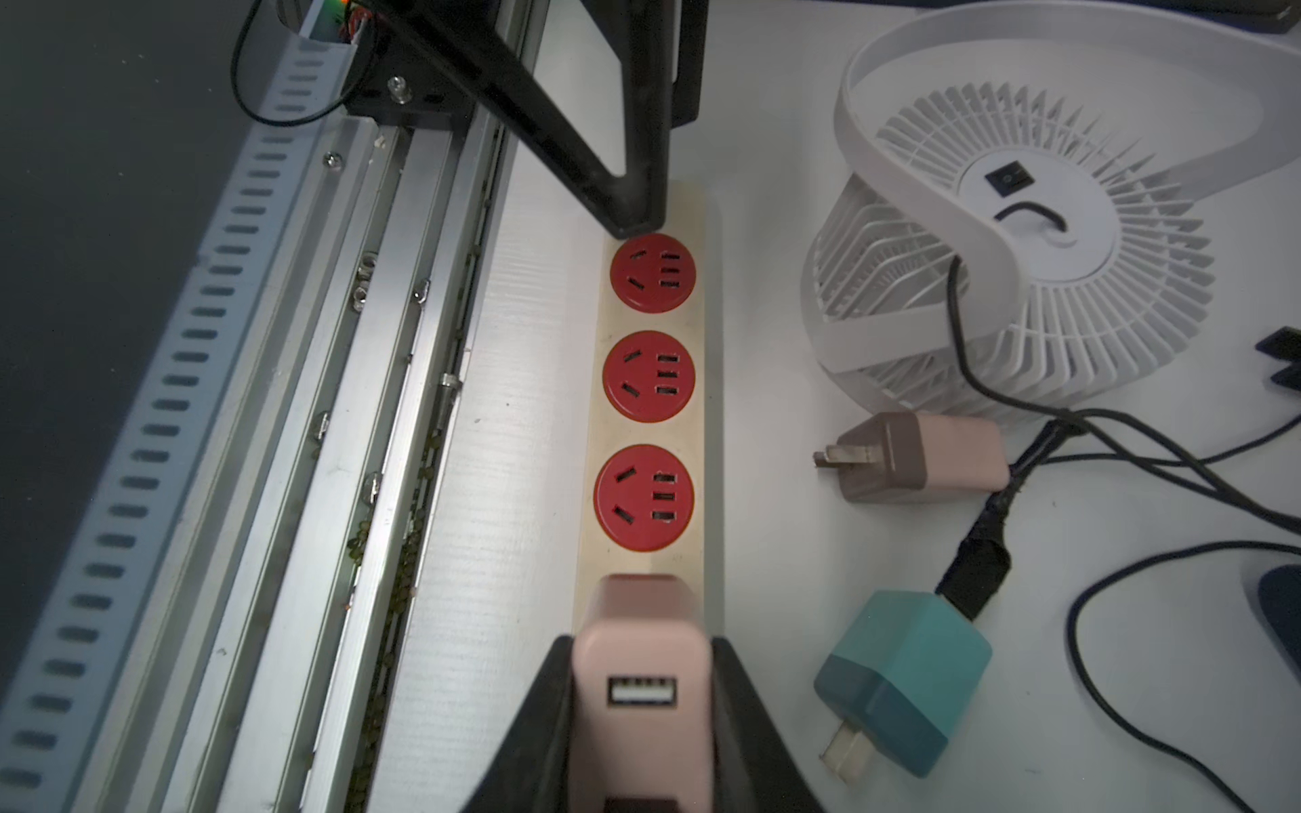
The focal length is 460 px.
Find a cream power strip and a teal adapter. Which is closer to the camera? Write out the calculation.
Cream power strip: pixel (650, 316), depth ≈ 19.2 cm
Teal adapter: pixel (909, 675), depth ≈ 14.2 cm
Comparison: 14.2 < 19.2
Closer to the camera: teal adapter
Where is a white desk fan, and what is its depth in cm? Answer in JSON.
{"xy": [1043, 282], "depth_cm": 15.7}
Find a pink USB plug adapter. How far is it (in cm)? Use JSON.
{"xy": [641, 634], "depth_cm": 7.8}
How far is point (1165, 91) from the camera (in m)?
0.173
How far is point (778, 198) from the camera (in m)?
0.246
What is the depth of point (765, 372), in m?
0.215
